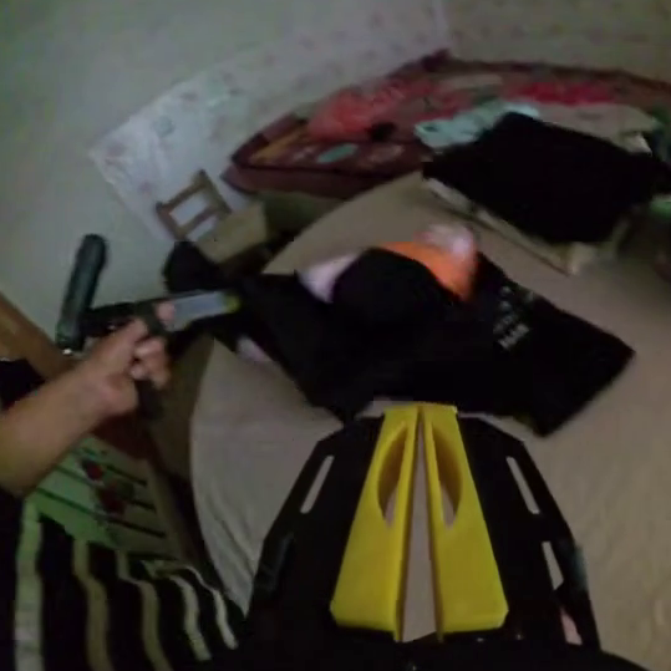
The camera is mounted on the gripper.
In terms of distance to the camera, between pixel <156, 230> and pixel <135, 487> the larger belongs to pixel <156, 230>.
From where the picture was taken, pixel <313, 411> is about 49.3 cm away.
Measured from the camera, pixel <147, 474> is 131.4 cm away.
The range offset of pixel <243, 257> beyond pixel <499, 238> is 127.4 cm.
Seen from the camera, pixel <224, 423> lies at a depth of 56.3 cm.
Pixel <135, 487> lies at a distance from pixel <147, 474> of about 16.9 cm.
